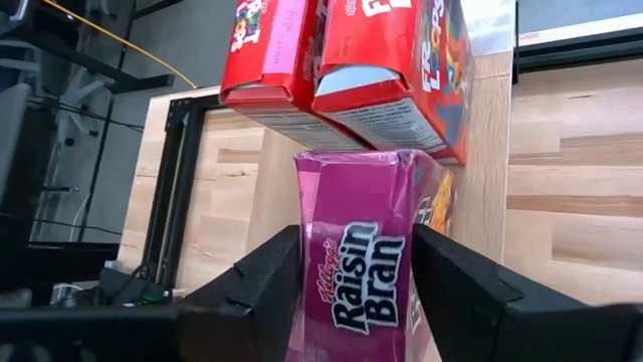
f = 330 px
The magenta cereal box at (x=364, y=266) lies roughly 0.022 metres from the fingertips.
